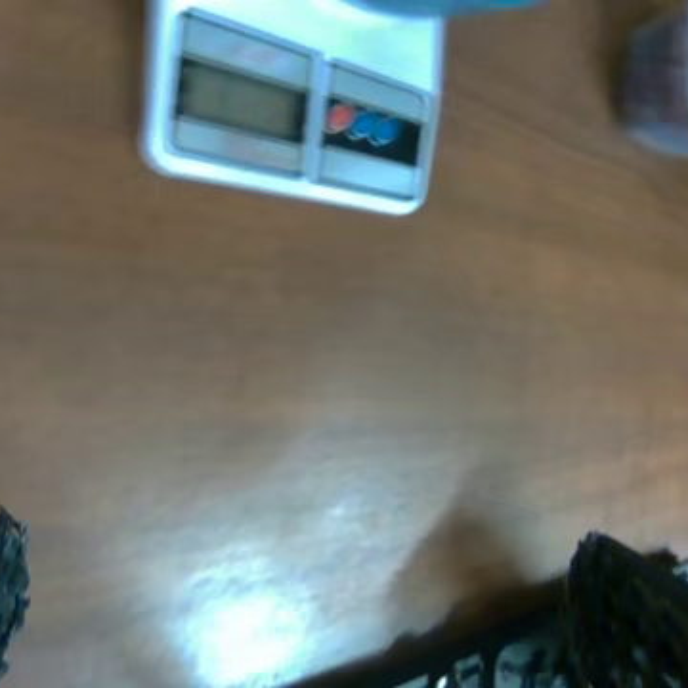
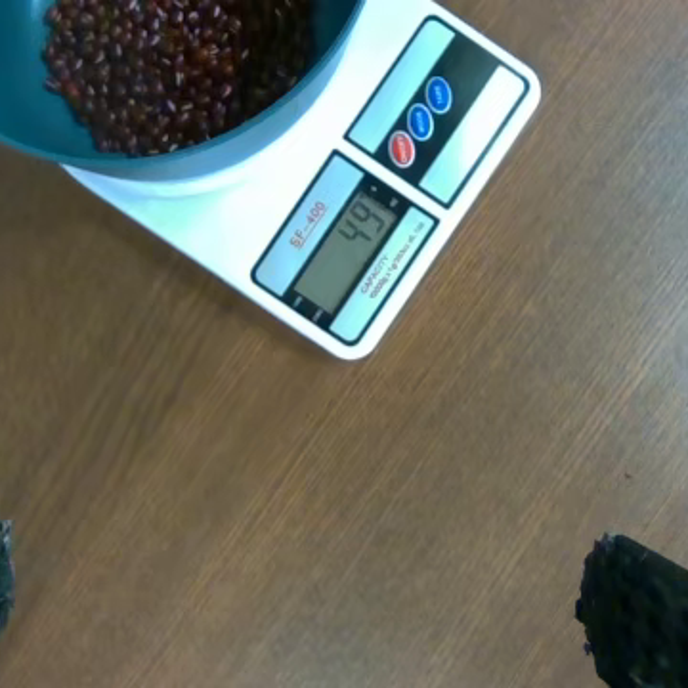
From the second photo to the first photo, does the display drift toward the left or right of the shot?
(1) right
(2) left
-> (2) left
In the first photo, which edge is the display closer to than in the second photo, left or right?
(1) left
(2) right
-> (1) left
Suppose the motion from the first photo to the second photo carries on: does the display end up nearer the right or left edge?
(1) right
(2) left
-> (1) right
